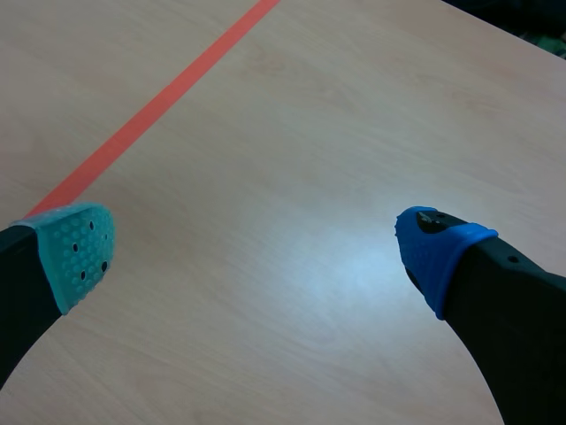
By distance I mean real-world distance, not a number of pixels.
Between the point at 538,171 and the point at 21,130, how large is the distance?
53.9 cm

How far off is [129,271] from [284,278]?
0.405ft

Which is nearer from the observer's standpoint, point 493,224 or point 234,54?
point 493,224

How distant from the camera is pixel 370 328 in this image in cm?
28.2

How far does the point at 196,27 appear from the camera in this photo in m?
0.409

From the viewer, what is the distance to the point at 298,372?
25.8 cm

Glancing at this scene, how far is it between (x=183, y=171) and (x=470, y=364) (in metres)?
0.299

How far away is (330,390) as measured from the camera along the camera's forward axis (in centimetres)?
25.6

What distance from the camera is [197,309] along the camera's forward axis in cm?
26.7

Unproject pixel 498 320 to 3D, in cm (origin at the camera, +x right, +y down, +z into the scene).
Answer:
(4.6, 2.4, 7.5)

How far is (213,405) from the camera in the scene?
24.0cm

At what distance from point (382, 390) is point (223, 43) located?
1.285 ft

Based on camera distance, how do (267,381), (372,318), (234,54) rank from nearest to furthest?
1. (267,381)
2. (372,318)
3. (234,54)

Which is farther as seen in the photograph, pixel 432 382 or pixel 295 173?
pixel 295 173

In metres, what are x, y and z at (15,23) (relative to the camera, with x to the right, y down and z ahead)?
(-0.290, -0.199, 0.363)

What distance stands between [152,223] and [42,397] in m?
0.139

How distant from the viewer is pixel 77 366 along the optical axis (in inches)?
9.30

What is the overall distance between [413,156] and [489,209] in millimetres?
96

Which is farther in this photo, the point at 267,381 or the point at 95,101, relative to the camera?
the point at 95,101

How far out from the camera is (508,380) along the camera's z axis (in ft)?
0.237

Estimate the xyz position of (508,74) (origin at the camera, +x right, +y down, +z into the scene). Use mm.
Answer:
(302, -187, 470)

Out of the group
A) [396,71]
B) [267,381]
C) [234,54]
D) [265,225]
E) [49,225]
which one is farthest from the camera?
[396,71]

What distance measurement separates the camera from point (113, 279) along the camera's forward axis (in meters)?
0.267
